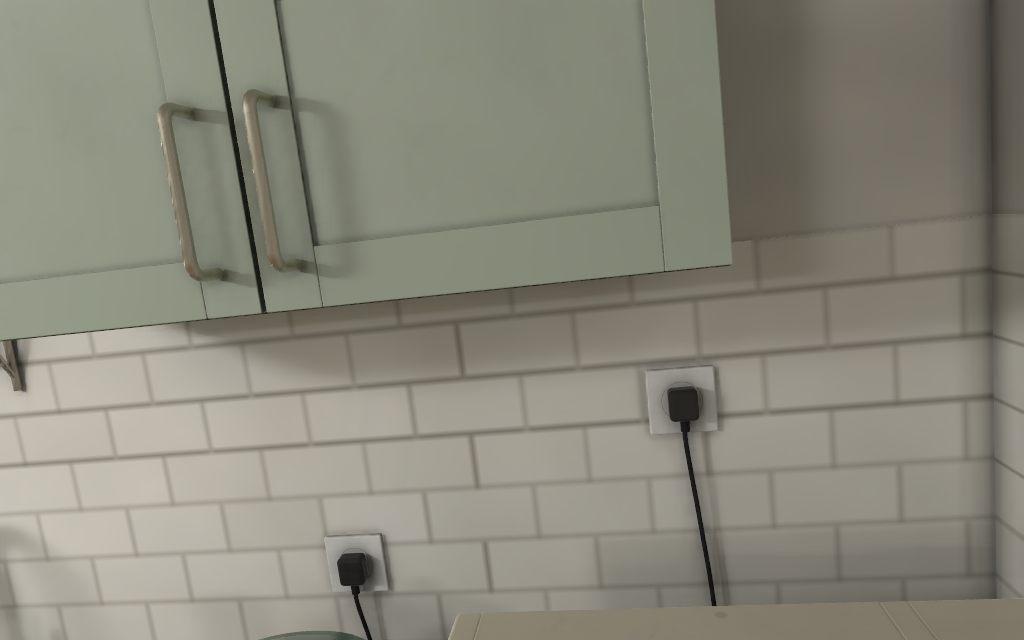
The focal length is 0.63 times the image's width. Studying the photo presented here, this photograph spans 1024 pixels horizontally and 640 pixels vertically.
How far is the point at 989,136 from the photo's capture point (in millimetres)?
734

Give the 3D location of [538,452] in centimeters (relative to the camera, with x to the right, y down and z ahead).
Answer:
(3.5, 17.4, 86.3)

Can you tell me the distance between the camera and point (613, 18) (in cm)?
47.9

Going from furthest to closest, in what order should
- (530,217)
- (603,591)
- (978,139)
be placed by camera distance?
(603,591), (978,139), (530,217)

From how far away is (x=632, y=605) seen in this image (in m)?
0.878

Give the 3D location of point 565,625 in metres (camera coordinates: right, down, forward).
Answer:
(0.047, 0.268, 0.576)

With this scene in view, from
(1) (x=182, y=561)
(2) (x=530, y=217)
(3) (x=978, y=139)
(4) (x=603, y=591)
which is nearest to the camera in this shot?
(2) (x=530, y=217)

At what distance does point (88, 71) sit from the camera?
540 mm

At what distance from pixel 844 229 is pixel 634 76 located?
0.422 meters

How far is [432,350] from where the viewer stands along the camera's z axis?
86.1cm

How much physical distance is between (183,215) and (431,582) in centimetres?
62.0

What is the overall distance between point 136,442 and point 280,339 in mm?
277

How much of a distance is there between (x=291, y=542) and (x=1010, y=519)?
913 millimetres

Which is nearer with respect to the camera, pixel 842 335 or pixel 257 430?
pixel 842 335

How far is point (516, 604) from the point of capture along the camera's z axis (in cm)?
90.1

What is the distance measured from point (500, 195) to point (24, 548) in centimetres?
98.6

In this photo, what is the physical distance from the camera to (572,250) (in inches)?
19.89

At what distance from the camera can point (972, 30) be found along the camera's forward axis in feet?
2.364

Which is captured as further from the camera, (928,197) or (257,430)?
(257,430)

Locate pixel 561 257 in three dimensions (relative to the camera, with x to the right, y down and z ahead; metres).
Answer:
(0.038, -0.048, 0.507)

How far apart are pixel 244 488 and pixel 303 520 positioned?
96 millimetres

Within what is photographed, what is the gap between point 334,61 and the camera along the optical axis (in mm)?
511

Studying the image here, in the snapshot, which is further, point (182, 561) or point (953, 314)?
point (182, 561)
